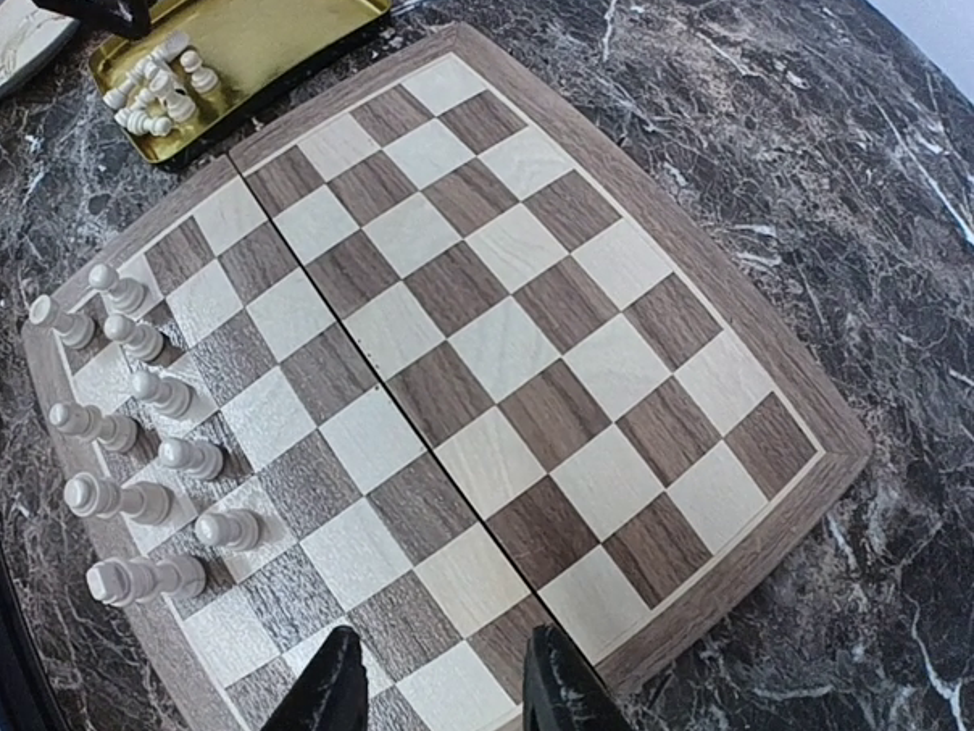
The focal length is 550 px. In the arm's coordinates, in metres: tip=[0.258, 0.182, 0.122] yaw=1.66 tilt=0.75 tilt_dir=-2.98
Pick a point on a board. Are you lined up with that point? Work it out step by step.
Board: pixel (502, 405)
Going straight down, the gripper lands at: (463, 601)
Offset right in the picture ≈ 0.015 m
Offset up in the picture ≈ 0.069 m
Picture right, in the arm's axes = (cos(yaw), sin(yaw)) = (cos(1.66), sin(1.66)) = (-0.089, 0.996)
Picture up, in the arm's axes = (-sin(yaw), cos(yaw)) = (-0.996, -0.089)
Move = offset right × picture right + offset up × picture up = 0.015 × (-0.089, 0.996) + 0.069 × (-0.996, -0.089) = (-0.070, 0.009) m
Goal = tip + move = (0.258, 0.182) + (-0.070, 0.009) = (0.188, 0.191) m
Distance to move = √((-0.070)² + 0.009²) = 0.071 m
Lined up (within 0.02 m)? 0.071 ≥ 0.02, so no
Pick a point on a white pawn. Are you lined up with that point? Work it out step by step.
White pawn: pixel (76, 328)
Going straight down, the gripper lands at: (463, 601)
Offset right in the picture ≈ -0.171 m
Offset up in the picture ≈ 0.105 m
Picture right, in the arm's axes = (cos(yaw), sin(yaw)) = (cos(1.66), sin(1.66)) = (-0.089, 0.996)
Picture up, in the arm's axes = (-sin(yaw), cos(yaw)) = (-0.996, -0.089)
Move = offset right × picture right + offset up × picture up = -0.171 × (-0.089, 0.996) + 0.105 × (-0.996, -0.089) = (-0.089, -0.180) m
Goal = tip + move = (0.258, 0.182) + (-0.089, -0.180) = (0.169, 0.002) m
Distance to move = √((-0.089)² + (-0.180)²) = 0.201 m
Lined up (within 0.02 m)? 0.201 ≥ 0.02, so no
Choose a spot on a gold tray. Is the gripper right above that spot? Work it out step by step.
Gold tray: pixel (258, 31)
Going straight down, the gripper lands at: (463, 601)
Offset right in the picture ≈ -0.128 m
Offset up in the picture ≈ 0.325 m
Picture right, in the arm's axes = (cos(yaw), sin(yaw)) = (cos(1.66), sin(1.66)) = (-0.089, 0.996)
Picture up, in the arm's axes = (-sin(yaw), cos(yaw)) = (-0.996, -0.089)
Move = offset right × picture right + offset up × picture up = -0.128 × (-0.089, 0.996) + 0.325 × (-0.996, -0.089) = (-0.312, -0.156) m
Goal = tip + move = (0.258, 0.182) + (-0.312, -0.156) = (-0.054, 0.026) m
Distance to move = √((-0.312)² + (-0.156)²) = 0.349 m
Lined up (within 0.02 m)? 0.349 ≥ 0.02, so no
